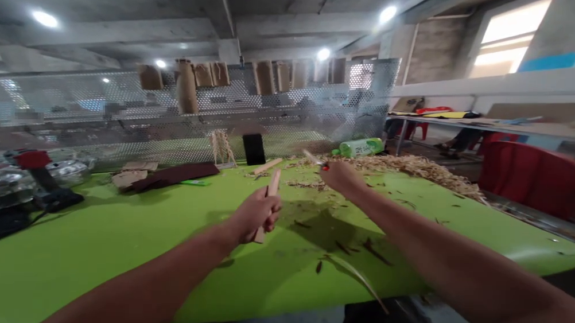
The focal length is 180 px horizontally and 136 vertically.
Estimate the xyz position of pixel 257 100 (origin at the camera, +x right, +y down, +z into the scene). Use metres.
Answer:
(-1.126, -2.999, 6.484)

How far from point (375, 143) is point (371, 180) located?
28.7cm

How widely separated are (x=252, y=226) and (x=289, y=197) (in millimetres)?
220

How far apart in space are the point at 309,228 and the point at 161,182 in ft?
1.65

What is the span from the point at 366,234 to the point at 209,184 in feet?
1.57

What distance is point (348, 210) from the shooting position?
0.47 meters

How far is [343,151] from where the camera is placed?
2.801 feet

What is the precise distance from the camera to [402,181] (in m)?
0.62

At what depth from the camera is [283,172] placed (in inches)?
27.25

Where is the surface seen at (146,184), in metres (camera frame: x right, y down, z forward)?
(-0.467, 0.102, 0.553)

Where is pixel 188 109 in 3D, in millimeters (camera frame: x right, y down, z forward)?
(-347, -244, 585)

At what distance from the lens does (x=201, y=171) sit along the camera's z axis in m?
0.68

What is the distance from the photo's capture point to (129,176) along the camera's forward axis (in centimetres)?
61.2

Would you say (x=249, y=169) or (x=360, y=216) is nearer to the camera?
(x=360, y=216)

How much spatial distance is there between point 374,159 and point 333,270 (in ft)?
1.86

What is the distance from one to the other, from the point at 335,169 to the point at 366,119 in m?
0.54

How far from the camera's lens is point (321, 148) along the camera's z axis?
37.03 inches

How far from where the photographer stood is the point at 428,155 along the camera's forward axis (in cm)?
343.1

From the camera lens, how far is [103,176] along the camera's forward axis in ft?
2.27
